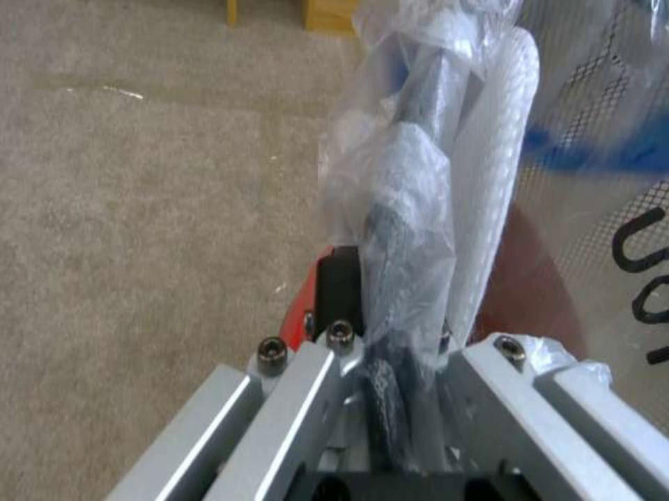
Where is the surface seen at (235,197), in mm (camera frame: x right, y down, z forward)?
(-164, -65, 571)

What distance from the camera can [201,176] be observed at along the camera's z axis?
578 millimetres

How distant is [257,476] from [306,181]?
571 mm

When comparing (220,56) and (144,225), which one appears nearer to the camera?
(144,225)

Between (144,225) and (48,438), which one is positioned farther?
(144,225)

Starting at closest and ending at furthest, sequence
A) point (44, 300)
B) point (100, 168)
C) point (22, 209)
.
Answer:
point (44, 300) < point (22, 209) < point (100, 168)

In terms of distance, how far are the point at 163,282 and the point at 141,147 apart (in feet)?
0.713

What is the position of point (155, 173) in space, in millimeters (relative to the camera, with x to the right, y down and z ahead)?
(-296, -94, 563)

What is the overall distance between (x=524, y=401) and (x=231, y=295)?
17.93 inches

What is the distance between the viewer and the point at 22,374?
0.393 metres

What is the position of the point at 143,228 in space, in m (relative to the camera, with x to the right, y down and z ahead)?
(-0.286, -0.023, 0.510)

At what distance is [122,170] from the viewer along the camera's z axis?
55.3cm

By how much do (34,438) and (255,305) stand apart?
263mm

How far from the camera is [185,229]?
52.4 centimetres

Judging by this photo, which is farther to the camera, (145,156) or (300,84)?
(300,84)

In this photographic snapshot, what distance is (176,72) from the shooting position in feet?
2.267

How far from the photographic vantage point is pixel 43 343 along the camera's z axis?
1.351 feet

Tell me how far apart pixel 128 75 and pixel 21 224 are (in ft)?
0.973

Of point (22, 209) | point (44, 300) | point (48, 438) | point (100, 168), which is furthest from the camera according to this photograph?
point (100, 168)

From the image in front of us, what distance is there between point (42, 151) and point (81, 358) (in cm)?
29.9

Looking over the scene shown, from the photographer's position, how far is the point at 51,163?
0.535 metres

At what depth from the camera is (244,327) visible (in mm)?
470

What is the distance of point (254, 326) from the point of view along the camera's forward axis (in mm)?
472
